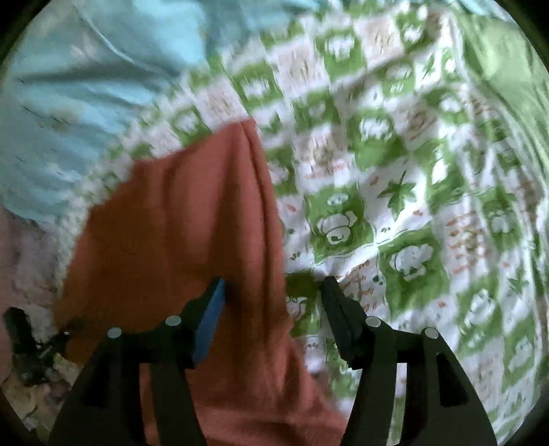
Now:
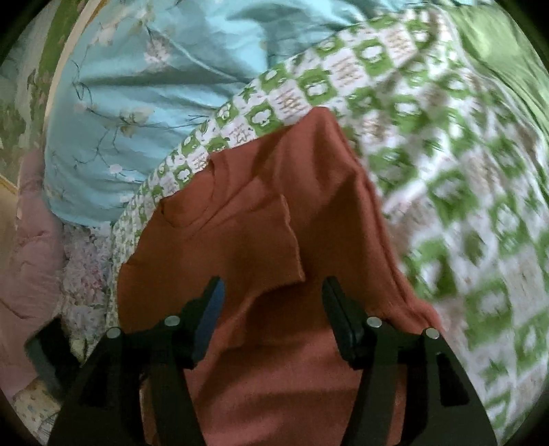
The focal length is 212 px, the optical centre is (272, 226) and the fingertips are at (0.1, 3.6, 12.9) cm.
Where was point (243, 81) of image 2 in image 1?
[174, 75]
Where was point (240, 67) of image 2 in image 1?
[170, 58]
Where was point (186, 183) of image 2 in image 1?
[113, 192]
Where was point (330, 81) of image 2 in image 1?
[275, 79]
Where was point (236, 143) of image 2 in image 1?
[159, 152]
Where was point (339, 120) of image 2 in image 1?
[276, 135]
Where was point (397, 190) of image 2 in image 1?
[336, 254]
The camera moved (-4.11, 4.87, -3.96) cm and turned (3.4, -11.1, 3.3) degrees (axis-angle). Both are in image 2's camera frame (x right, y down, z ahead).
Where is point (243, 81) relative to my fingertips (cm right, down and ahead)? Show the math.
In image 1: (174, 75)
Lens distortion: too large to triangulate
Estimated depth ≈ 23.8 cm
Right of the camera ≈ -4.0 cm
Down from the camera ≈ -19.8 cm
Offset = (right, down, depth) - fingertips = (-4.0, -19.8, 23.8) - (0.1, 3.6, 12.9) = (-4.1, -23.4, 10.9) cm
Between the fingers? no
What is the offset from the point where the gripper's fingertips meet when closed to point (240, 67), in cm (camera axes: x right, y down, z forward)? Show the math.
In image 1: (170, 58)
Lens distortion: too large to triangulate
Estimated depth ≈ 21.1 cm
Right of the camera ≈ -4.1 cm
Down from the camera ≈ -20.2 cm
Offset = (right, down, depth) - fingertips = (-4.1, -20.2, 21.1) - (0.1, 3.6, 12.9) = (-4.2, -23.8, 8.2) cm
Between the fingers? no
